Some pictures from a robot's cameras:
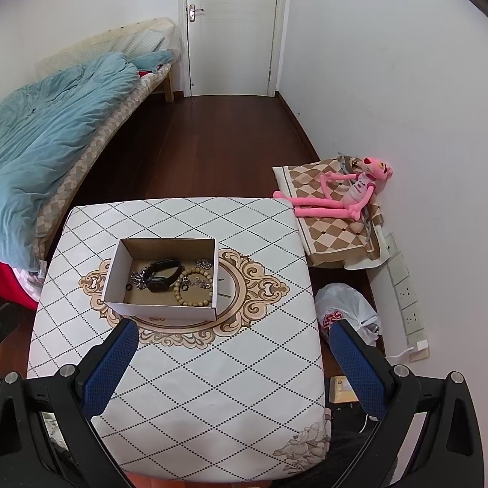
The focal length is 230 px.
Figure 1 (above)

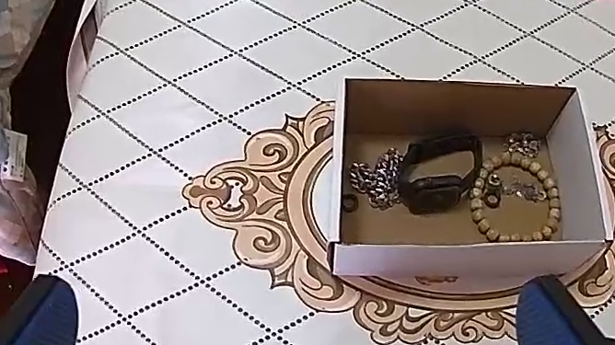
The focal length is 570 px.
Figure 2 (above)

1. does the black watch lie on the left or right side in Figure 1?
left
